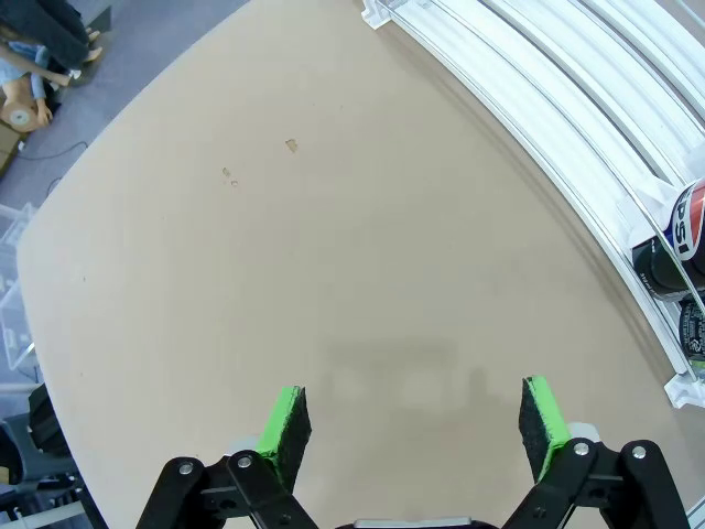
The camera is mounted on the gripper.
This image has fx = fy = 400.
For this image, determine the depth of the bench at pixel (331,276). (Unit: centimetres) From the viewpoint of this photo, the bench at pixel (331,276) is 26.6 cm away.
Which is nearer in depth, the spot at (243,416) or the spot at (274,36)? The nearer to the camera, of the spot at (243,416) and the spot at (274,36), is the spot at (243,416).
Estimate how far from the lens the rack at pixel (551,110) is. (Unit: centimetres) In camera coordinates, the rack at pixel (551,110) has a depth of 23.4 cm.
Depth to the spot at (433,110), please. (Unit: centimetres) From the lens, the spot at (433,110) is about 26.4 cm away.
What's the camera depth reading for the spot at (119,63), in centimetres? In this image, the depth of the spot at (119,63) is roughly 170.2 cm.
